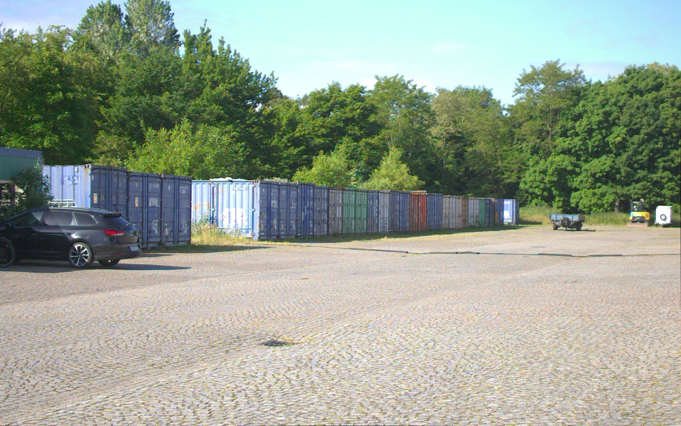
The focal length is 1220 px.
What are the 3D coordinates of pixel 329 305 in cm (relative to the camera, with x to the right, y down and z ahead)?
(-14, 158, 1999)

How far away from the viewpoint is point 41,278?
2549cm

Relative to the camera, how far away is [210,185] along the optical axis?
52157mm

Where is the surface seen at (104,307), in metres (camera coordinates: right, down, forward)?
(-3.66, 1.53, 19.03)

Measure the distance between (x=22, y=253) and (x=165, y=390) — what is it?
1858 centimetres

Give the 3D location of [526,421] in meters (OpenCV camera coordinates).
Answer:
(1.35, 1.51, 8.70)

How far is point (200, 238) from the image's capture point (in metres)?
44.4

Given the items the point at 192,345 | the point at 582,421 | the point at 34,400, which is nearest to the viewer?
the point at 582,421

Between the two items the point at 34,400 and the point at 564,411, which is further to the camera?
the point at 34,400

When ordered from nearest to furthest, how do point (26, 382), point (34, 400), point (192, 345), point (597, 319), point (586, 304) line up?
1. point (34, 400)
2. point (26, 382)
3. point (192, 345)
4. point (597, 319)
5. point (586, 304)

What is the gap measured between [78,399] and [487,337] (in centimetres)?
627

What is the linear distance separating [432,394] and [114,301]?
1098 cm

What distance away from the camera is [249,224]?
51.5 metres

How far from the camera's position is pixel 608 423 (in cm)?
856

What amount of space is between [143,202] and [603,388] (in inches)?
1215

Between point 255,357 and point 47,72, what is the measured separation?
207 ft

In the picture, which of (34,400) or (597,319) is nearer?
(34,400)

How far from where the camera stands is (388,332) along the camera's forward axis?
1594cm

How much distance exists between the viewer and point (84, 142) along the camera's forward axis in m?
74.7

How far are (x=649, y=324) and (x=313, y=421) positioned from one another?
28.6 feet

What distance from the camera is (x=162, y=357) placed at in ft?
42.3

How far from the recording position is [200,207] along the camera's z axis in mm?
44356

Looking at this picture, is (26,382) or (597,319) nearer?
(26,382)
